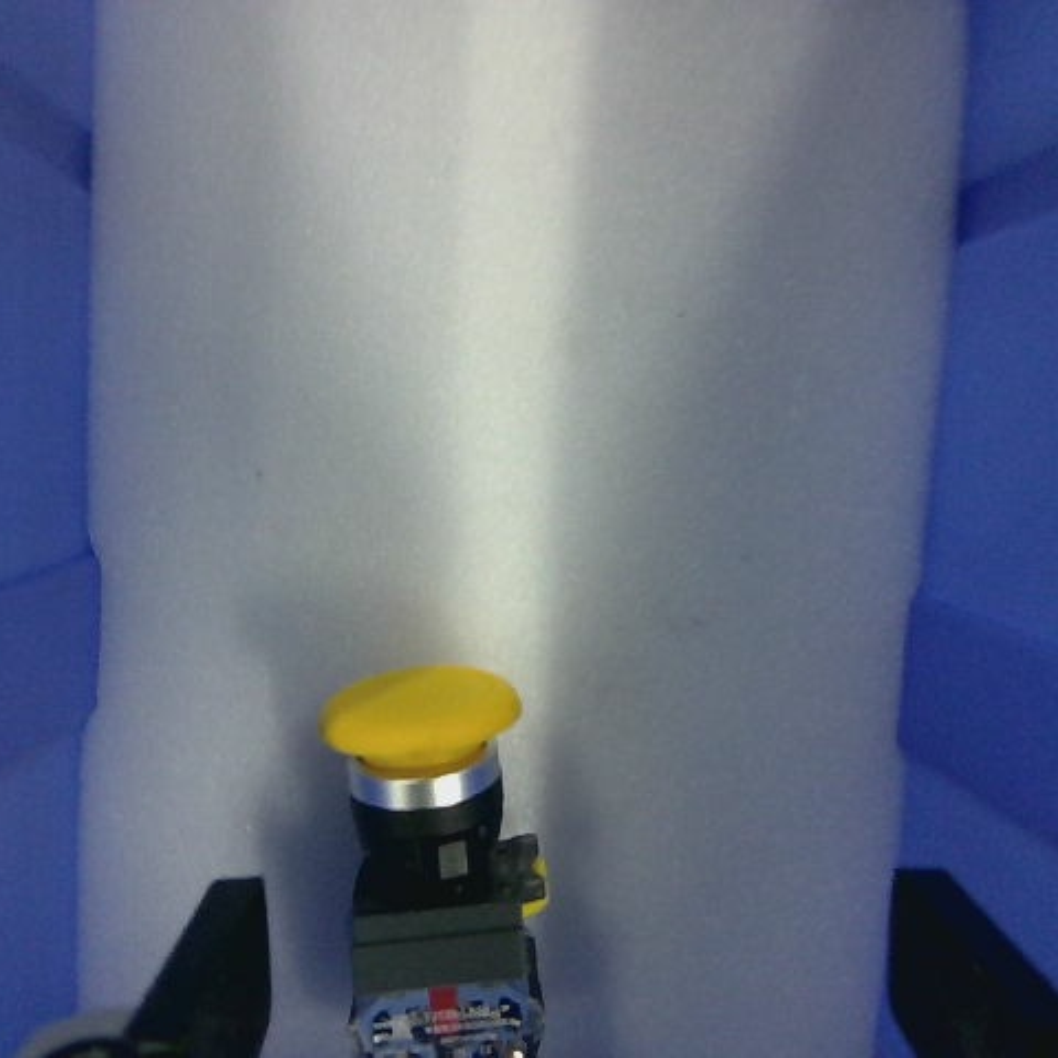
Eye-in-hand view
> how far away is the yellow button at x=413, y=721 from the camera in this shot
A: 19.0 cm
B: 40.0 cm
A
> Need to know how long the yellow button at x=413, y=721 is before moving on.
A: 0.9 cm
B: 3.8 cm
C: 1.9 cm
B
